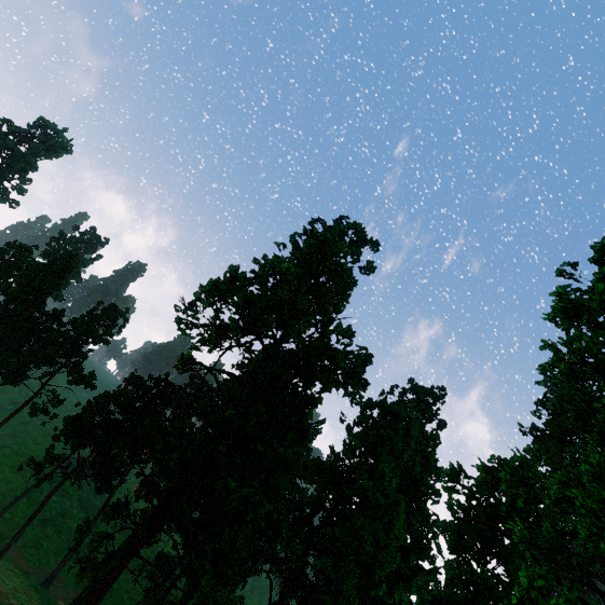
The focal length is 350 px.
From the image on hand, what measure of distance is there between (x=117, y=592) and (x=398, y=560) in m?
51.4

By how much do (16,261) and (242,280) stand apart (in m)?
53.6

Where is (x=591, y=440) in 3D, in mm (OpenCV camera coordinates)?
(12009, 5697, 14669)

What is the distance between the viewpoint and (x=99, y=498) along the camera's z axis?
65164mm

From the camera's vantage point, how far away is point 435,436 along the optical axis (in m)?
43.5

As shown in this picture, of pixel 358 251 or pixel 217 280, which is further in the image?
pixel 358 251

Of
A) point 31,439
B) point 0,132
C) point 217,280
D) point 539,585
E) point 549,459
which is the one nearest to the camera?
point 539,585

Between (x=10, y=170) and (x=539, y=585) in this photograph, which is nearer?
(x=539, y=585)

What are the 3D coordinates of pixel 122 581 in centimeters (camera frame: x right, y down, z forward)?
(-2758, 4260, 5391)

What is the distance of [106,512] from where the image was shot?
22.2 m

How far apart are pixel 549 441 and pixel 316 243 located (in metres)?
42.7

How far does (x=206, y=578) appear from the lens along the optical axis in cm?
1816

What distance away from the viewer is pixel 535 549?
23.5 ft

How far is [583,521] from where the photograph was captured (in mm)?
8079

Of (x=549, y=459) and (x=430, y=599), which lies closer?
(x=430, y=599)

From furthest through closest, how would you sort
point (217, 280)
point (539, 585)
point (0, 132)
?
point (0, 132) → point (217, 280) → point (539, 585)

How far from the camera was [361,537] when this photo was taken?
19.0 meters

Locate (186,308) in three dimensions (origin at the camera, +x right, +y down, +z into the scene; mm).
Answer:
(-10536, 510, 31121)

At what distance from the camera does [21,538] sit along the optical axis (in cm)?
4636

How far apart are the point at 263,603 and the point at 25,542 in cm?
5472

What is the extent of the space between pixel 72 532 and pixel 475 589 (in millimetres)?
62703

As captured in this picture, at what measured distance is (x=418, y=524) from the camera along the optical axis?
34111 mm

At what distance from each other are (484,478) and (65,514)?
6705cm
